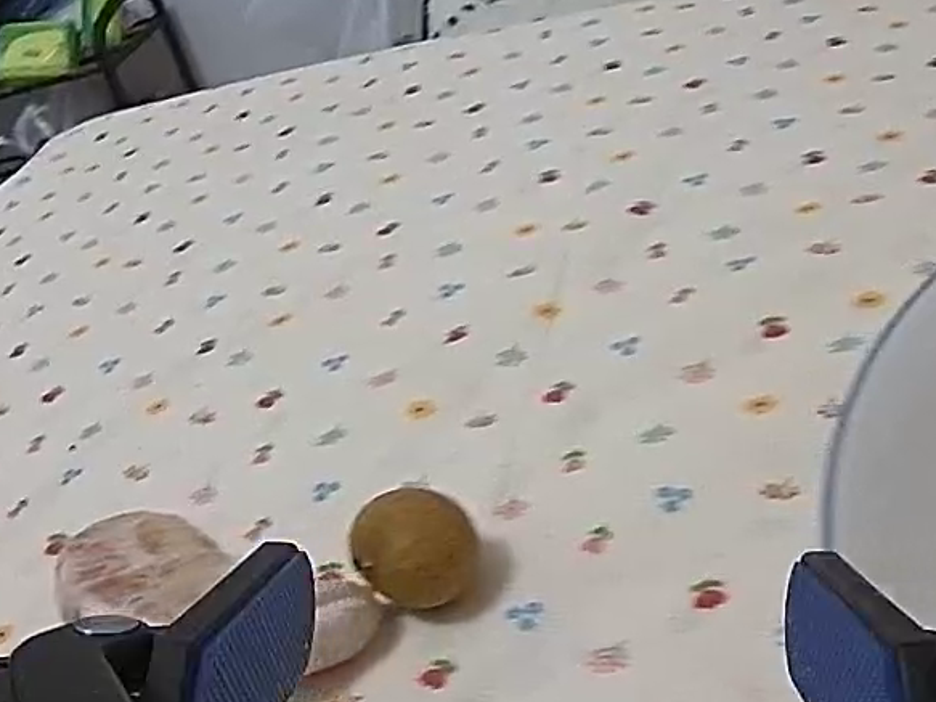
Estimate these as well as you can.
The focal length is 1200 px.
[request] What's the distance to the brown-green fruit near <415, 545> from the camera position in millimetres? Number only.
[reply] 238
[request] What does the brown-green fruit near <415, 545> measure across in millimetres? Number only.
[reply] 26
